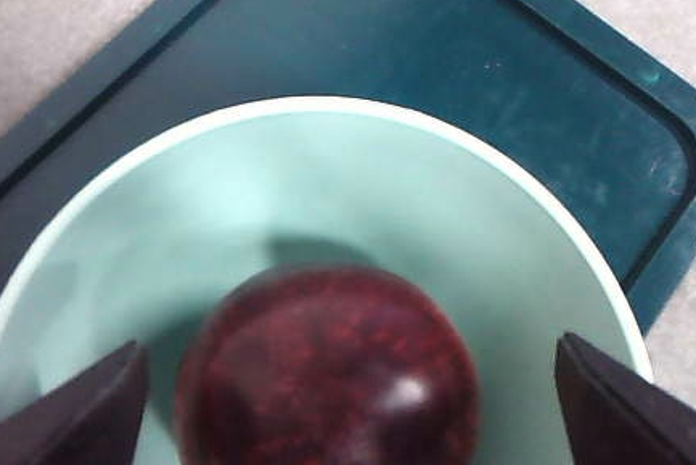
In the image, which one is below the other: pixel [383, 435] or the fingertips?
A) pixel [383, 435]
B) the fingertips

A

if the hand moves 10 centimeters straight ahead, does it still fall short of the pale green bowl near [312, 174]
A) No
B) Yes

A

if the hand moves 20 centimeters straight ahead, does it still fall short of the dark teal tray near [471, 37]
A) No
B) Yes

A

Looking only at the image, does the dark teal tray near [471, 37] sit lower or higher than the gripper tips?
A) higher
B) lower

A

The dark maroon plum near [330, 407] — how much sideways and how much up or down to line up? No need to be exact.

left by 1 centimeter, down by 1 centimeter

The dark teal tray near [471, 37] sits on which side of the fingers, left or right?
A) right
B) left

A

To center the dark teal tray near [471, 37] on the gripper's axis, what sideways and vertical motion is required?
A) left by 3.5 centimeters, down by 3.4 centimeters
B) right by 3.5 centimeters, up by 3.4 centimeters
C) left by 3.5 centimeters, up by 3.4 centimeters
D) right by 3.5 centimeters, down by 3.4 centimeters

B

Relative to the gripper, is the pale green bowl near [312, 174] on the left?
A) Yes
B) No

A

